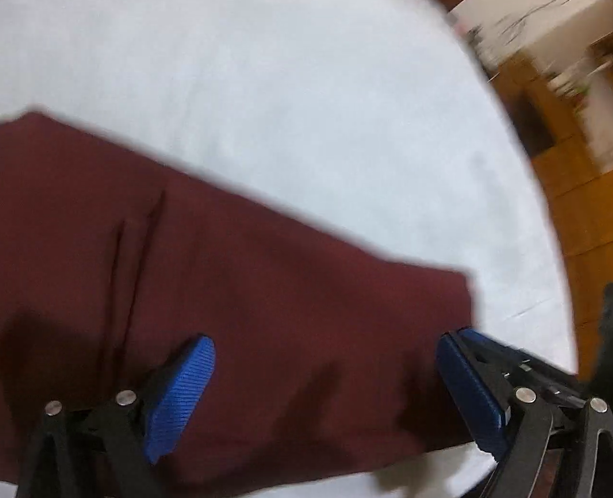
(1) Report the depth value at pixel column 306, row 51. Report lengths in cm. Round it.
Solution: ~31 cm
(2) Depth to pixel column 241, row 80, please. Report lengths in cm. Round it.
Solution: ~24 cm
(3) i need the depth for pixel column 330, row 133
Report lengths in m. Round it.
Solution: ~0.28 m
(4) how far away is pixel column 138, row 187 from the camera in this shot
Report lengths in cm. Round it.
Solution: ~14 cm
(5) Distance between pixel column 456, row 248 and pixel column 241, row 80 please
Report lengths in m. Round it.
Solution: ~0.30 m
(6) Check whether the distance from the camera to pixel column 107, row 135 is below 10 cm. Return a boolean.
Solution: false
